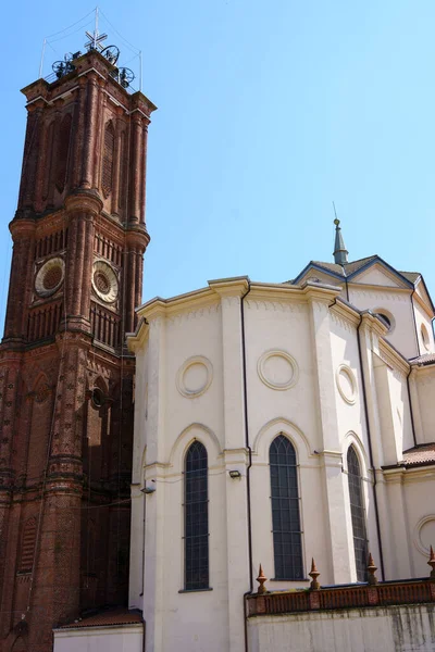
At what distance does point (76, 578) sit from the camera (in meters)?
31.9

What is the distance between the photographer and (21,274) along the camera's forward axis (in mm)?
41812

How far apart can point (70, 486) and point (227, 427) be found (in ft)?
34.0

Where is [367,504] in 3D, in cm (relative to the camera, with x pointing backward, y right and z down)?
(-2845, 589, 705)

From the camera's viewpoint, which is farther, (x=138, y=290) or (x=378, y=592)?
(x=138, y=290)

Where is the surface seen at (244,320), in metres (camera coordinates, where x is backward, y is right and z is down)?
(-28.39, 1.05, -0.24)

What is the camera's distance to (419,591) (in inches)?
799

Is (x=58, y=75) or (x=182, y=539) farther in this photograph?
(x=58, y=75)

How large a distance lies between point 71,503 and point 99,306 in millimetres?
11809

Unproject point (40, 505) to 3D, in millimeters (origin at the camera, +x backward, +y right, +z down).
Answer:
(-33906, -8296, 8449)

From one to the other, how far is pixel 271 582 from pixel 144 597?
4.84m

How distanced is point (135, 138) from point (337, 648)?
35406 millimetres

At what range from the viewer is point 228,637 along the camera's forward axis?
23.9 metres

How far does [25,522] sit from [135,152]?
24.4m

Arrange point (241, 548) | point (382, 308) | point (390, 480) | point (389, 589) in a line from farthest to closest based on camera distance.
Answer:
point (382, 308), point (390, 480), point (241, 548), point (389, 589)

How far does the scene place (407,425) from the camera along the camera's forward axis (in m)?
34.8

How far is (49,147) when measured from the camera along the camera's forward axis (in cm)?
4616

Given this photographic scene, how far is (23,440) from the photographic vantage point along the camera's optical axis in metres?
37.1

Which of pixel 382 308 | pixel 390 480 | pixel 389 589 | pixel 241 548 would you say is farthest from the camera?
pixel 382 308

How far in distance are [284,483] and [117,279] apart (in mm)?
20026

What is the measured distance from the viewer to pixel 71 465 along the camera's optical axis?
3381 centimetres

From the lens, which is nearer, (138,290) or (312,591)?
(312,591)

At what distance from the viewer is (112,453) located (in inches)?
1492
